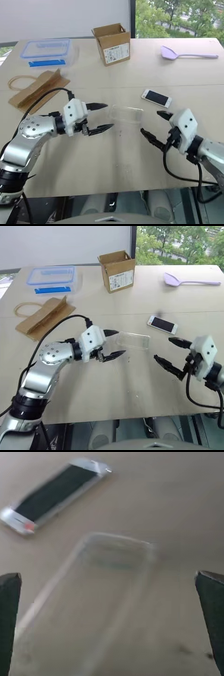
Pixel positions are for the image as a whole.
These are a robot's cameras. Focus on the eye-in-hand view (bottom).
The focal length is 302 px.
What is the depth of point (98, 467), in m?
0.296
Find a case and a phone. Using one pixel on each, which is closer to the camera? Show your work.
Case: pixel (87, 608), depth ~ 19.6 cm
Phone: pixel (54, 494), depth ~ 28.7 cm
Depths: 19.6 < 28.7
Closer to the camera: case
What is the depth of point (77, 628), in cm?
18.9
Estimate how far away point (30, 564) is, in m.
0.239
